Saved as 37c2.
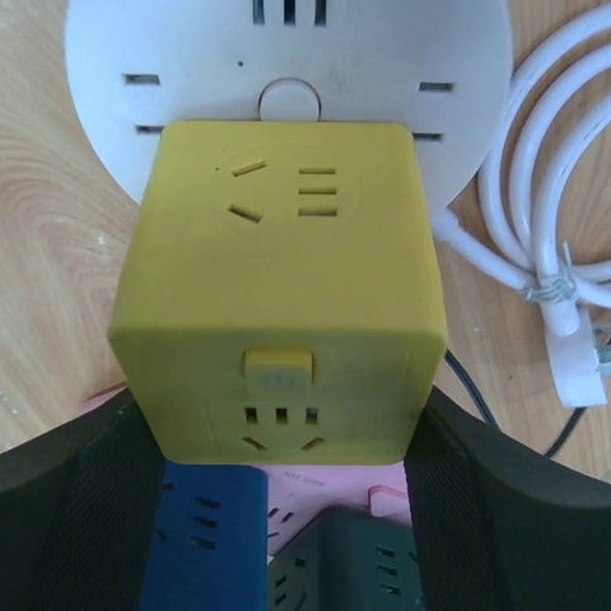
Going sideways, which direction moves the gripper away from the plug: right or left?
Left
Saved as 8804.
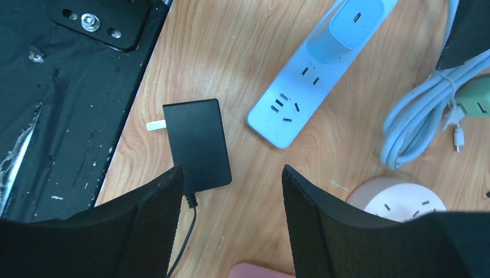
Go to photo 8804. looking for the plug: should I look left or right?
Right
